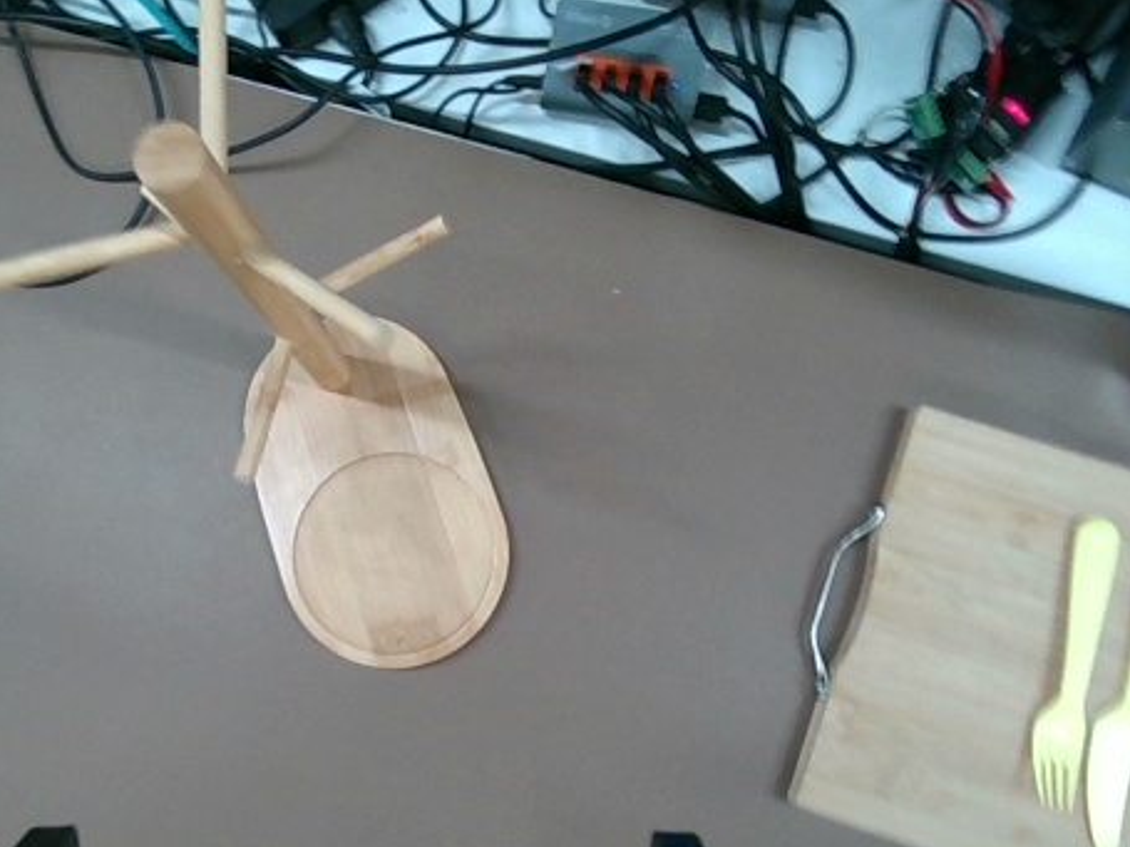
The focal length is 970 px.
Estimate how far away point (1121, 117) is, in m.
0.521
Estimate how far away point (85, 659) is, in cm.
59.3
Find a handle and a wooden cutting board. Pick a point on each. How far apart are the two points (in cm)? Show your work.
Handle: pixel (1093, 555), depth ≈ 52.4 cm
Wooden cutting board: pixel (917, 748), depth ≈ 52.9 cm
Difference in the image plane ≈ 14.3 cm
Depth difference = 52.9 − 52.4 = 0.5 cm
Distance = √(difference in the image plane² + depth difference²) = √(14.3² + 0.5²) = 14.3 cm
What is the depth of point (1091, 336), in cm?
55.3
